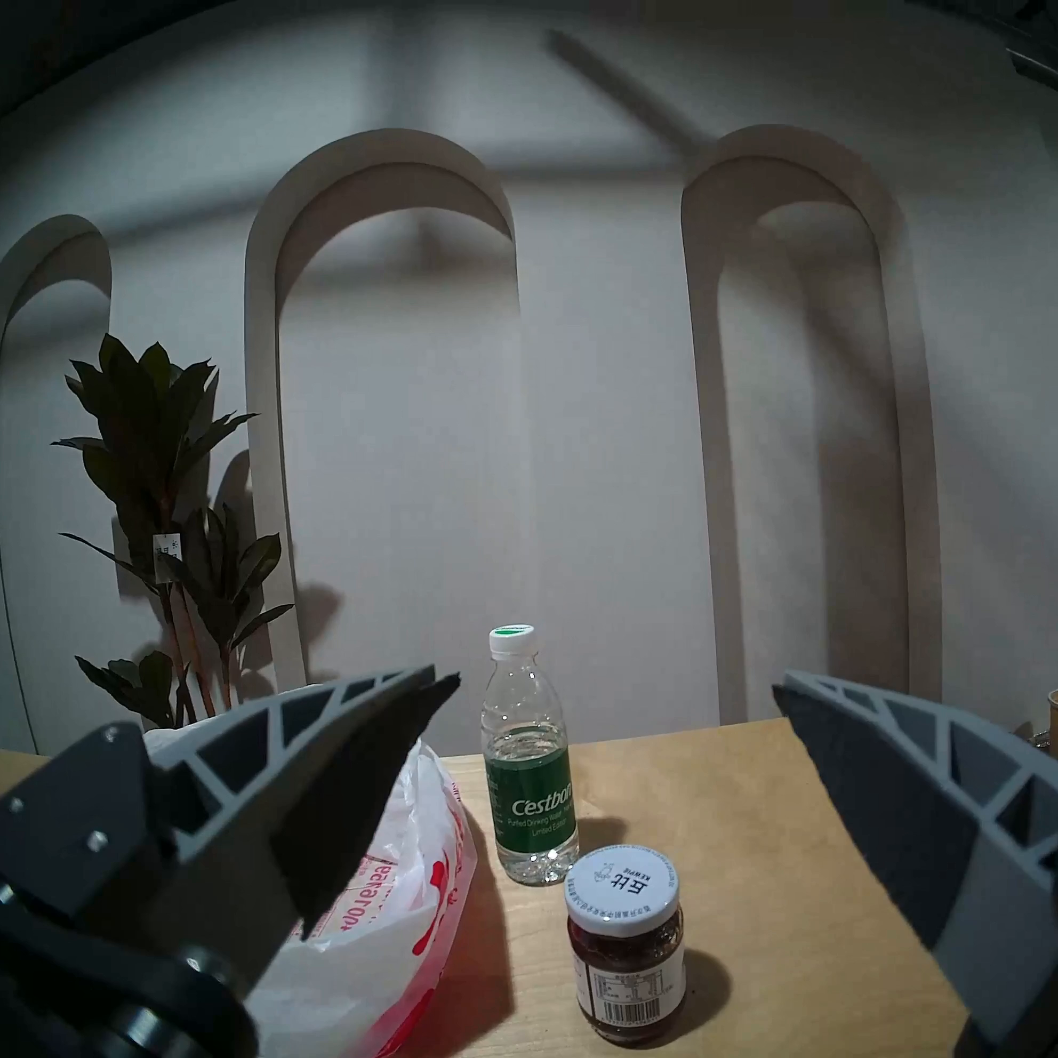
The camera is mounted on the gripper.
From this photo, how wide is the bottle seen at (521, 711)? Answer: 57 mm
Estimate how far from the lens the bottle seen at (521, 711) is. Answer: 353 mm
